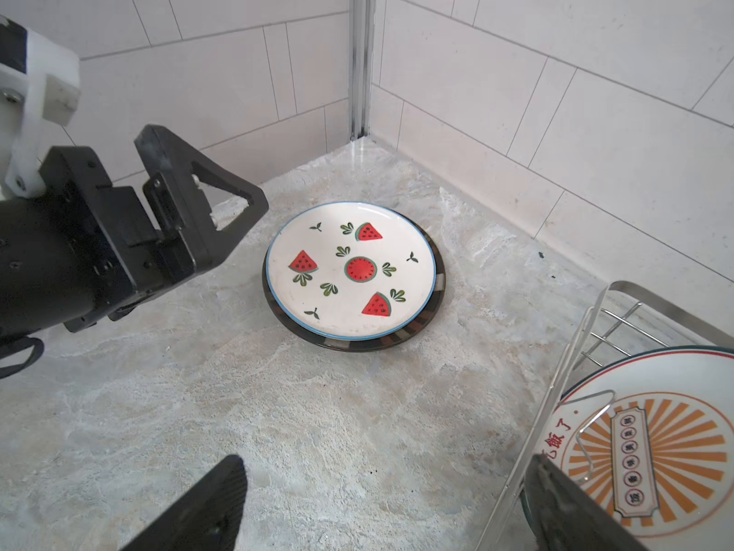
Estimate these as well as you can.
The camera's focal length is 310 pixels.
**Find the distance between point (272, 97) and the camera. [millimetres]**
521 millimeters.

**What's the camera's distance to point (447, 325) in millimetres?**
370 millimeters.

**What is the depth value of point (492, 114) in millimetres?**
467 millimeters.

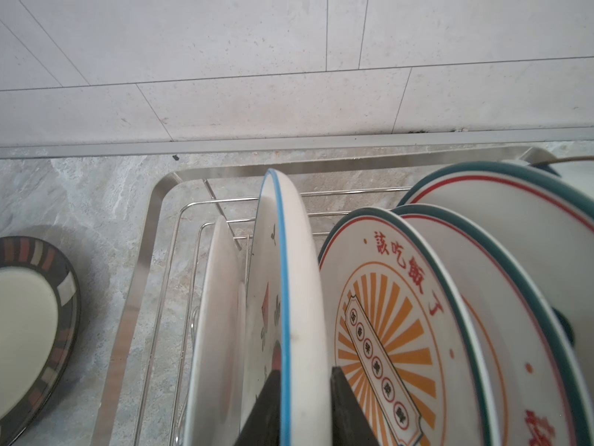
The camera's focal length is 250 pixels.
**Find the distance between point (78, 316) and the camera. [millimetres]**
250 millimeters.

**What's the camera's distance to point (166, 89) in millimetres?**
332 millimeters.

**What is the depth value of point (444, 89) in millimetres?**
316 millimeters.

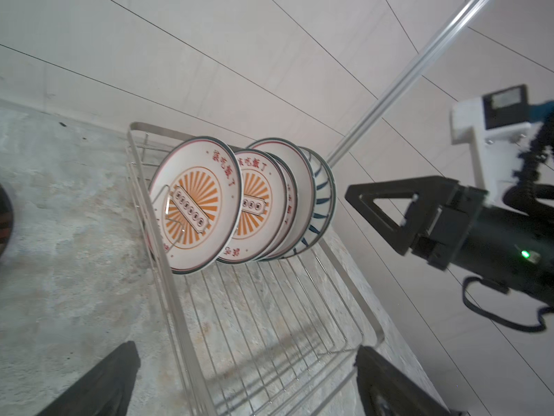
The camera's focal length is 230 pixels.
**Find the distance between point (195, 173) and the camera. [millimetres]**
324 millimeters.

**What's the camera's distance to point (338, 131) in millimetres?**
831 millimeters.

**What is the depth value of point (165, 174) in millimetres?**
343 millimeters.

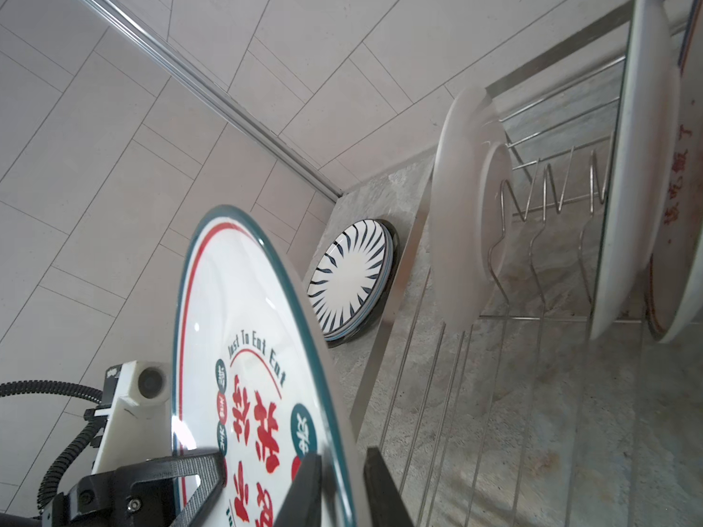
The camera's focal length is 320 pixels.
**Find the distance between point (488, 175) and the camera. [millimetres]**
232 millimeters.

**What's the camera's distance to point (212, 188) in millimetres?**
709 millimeters.

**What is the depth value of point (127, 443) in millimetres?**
208 millimeters.

